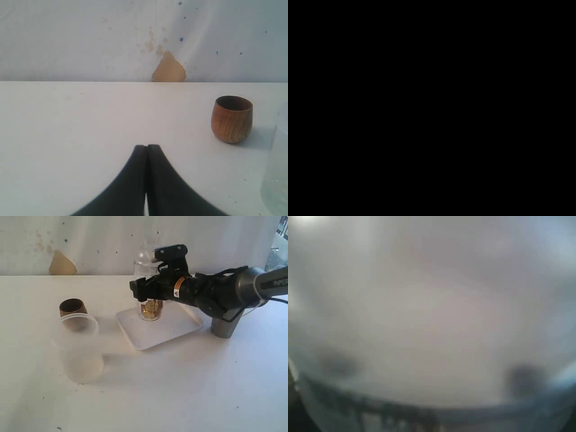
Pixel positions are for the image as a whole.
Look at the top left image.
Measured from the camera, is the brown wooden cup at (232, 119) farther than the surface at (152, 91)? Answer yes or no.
no

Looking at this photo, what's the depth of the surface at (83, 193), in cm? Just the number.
29.6

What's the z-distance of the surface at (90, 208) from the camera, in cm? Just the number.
6.3

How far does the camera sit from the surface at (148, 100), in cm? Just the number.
54.1

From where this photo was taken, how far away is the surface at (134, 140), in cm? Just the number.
39.6

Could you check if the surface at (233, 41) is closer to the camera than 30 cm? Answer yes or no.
no

